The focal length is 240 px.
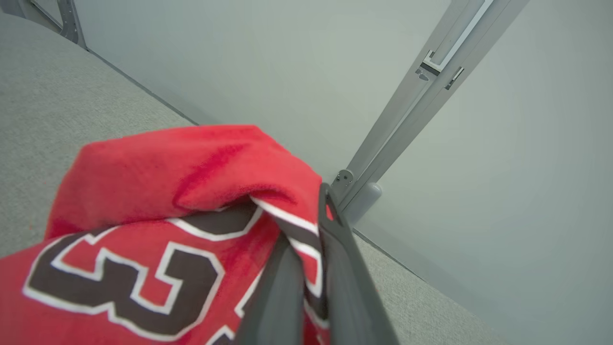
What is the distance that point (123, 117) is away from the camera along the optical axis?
0.262 meters

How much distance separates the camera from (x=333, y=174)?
1.791ft

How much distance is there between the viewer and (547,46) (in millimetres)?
280

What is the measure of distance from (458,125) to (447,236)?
0.248 metres

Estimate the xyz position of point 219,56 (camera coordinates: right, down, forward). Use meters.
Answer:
(-0.190, -0.250, 0.510)

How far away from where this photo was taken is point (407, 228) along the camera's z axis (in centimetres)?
53.4

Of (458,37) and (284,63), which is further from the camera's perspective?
(284,63)

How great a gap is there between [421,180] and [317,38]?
32.2cm

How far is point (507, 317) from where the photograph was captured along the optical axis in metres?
0.529

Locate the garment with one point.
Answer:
[191, 182]

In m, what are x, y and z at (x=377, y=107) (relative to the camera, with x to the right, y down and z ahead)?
(0.126, -0.114, 0.420)

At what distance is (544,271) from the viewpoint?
0.432 metres

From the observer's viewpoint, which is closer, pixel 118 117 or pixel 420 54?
pixel 118 117

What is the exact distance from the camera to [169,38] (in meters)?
0.543

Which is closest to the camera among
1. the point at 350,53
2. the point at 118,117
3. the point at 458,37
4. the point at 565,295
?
the point at 118,117

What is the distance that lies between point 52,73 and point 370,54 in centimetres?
42.8

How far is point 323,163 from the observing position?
0.540m

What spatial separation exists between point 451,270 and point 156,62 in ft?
2.913
